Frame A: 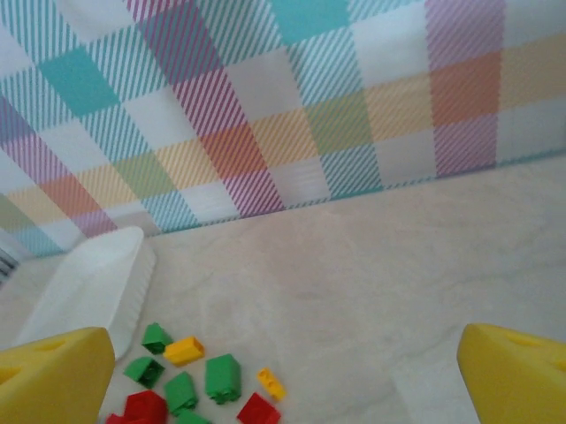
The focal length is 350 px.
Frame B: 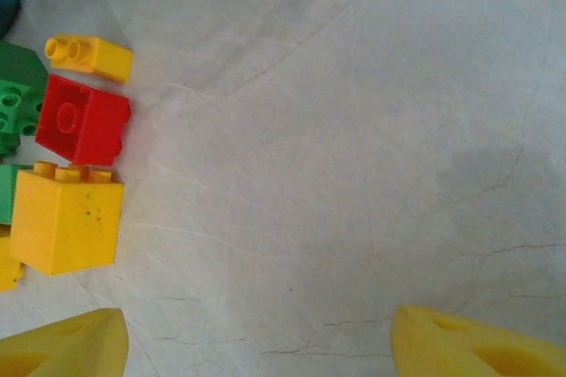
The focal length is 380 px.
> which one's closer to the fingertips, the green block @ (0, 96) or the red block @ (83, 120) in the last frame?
the red block
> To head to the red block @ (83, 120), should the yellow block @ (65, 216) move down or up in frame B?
up
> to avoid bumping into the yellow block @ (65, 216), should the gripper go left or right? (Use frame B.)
right
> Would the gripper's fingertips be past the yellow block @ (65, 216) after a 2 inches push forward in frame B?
no
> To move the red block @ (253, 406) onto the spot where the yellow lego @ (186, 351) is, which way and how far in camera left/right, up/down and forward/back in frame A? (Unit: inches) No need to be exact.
left by 4 inches, up by 1 inch and forward by 3 inches
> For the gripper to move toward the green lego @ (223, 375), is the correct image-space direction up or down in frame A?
down
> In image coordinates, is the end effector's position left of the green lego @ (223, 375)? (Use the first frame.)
no
